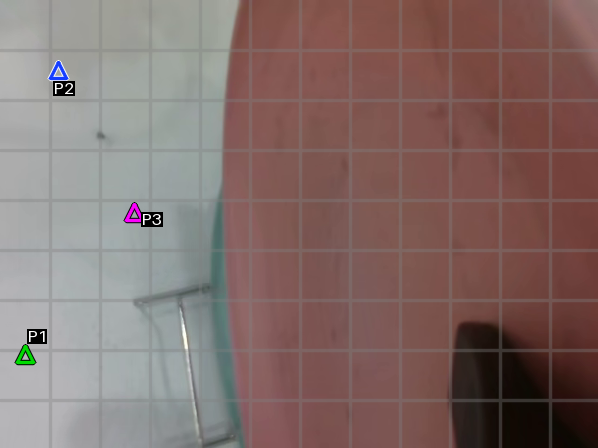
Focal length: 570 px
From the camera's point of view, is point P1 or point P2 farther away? point P2
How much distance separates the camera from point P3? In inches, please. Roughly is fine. 14 inches
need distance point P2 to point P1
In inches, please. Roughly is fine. 7 inches
